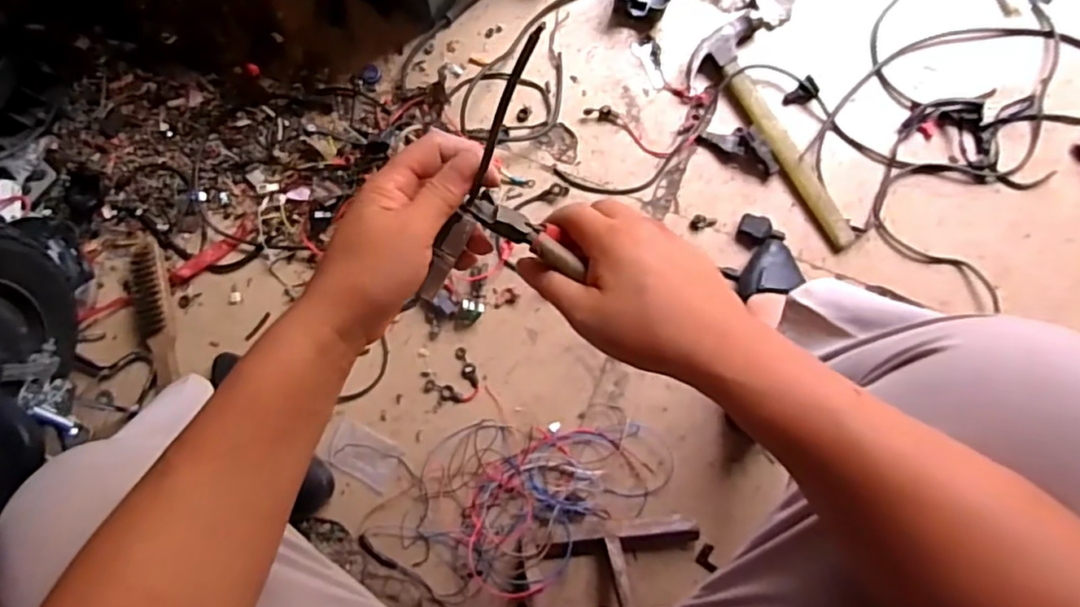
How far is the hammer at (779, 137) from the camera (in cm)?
80.1
